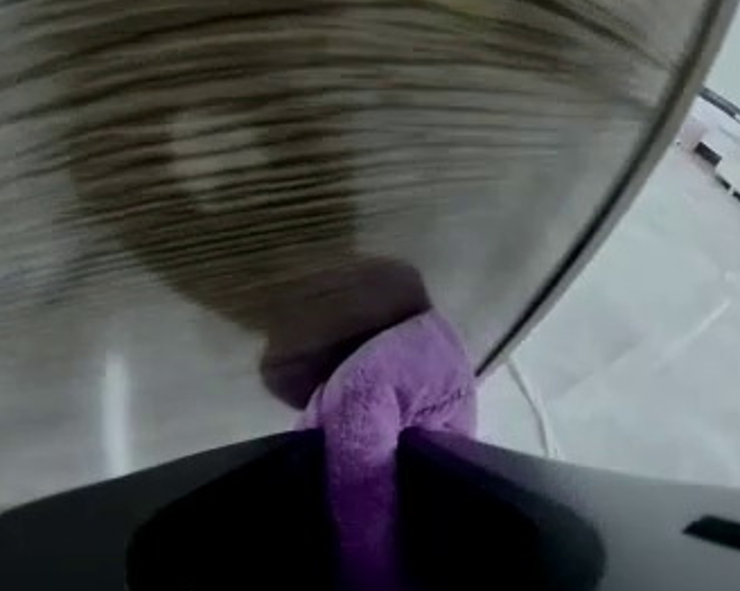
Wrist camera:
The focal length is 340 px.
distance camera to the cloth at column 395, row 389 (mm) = 101
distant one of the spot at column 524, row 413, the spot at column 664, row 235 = spot at column 664, row 235
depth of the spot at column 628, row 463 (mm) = 462
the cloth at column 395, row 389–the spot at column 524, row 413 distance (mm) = 482
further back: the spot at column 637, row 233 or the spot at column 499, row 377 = spot at column 637, row 233
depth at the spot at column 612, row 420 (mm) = 508
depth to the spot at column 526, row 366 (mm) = 550
